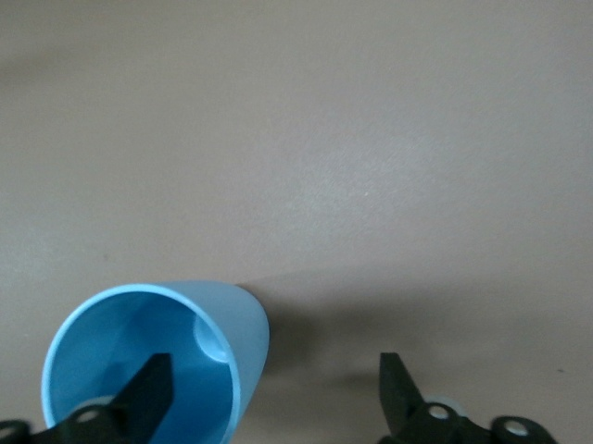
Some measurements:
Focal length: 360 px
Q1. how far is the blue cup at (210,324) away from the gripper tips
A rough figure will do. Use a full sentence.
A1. Measured at the fingertips, my distance to the blue cup at (210,324) is 5 centimetres.

